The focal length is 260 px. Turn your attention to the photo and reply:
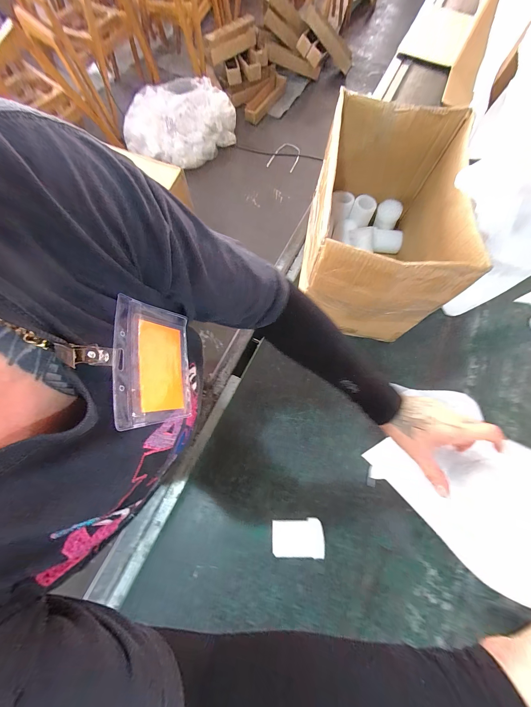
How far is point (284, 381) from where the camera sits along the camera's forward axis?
28.21 inches

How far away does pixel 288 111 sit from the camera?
216.1cm

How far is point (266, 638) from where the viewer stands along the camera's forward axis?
240 mm

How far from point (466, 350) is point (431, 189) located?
47.5 cm

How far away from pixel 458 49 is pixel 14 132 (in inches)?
83.81

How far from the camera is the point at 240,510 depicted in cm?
62.2

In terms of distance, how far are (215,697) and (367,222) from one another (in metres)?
0.98

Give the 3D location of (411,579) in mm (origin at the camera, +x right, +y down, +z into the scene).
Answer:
(331, 515, 589)

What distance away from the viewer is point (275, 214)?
1.92 meters

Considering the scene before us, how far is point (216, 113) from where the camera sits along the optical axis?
2.05 meters

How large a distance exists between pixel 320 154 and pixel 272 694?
271.6 cm

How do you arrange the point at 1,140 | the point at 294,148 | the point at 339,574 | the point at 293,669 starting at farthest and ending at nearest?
the point at 294,148, the point at 339,574, the point at 293,669, the point at 1,140

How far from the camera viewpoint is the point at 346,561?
0.59 metres

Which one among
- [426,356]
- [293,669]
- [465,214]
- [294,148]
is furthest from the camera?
[294,148]

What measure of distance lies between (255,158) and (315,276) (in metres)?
2.17

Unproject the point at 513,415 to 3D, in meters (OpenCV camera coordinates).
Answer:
(0.684, 0.173, 0.715)

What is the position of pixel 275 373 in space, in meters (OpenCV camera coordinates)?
(0.029, 0.055, 0.722)

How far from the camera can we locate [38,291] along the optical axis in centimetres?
15.5

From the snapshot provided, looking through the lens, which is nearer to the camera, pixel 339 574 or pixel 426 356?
pixel 339 574

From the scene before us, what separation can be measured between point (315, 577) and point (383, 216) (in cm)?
98.7

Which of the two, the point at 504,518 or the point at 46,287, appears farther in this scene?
the point at 504,518

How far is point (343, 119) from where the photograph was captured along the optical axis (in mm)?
646
